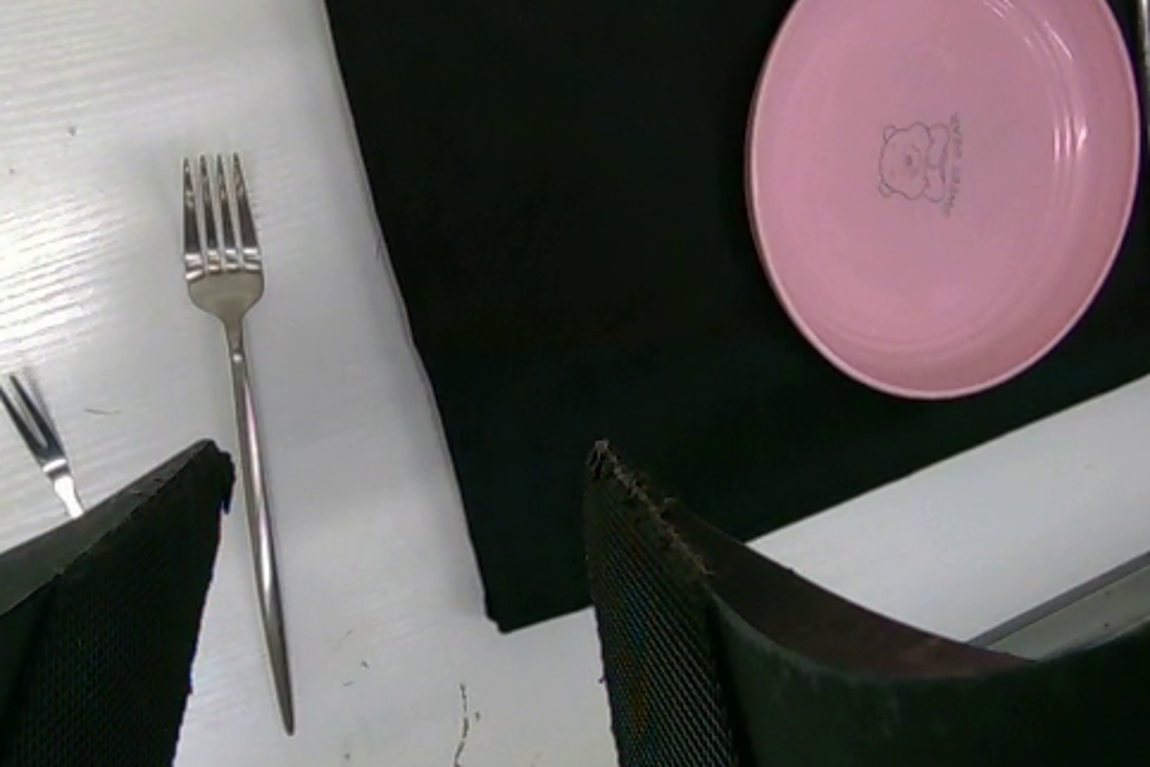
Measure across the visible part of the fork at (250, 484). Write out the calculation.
Actual size ≈ 20.5 cm
Edge pixels: (212, 176), (278, 710)
Size in the image = √((278 − 212)² + (710 − 176)²) = 538 px
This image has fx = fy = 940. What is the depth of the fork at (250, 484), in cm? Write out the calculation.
Distance from the camera = focal length × actual size / size in the image = 940 × 20.5 / 538 = 35.8 cm
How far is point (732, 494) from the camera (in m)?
0.398
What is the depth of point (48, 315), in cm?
32.1
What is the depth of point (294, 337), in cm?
34.7
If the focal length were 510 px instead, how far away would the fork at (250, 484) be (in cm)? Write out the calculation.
Distance from the camera = focal length × actual size / size in the image = 510 × 20.5 / 538 = 19.4 cm
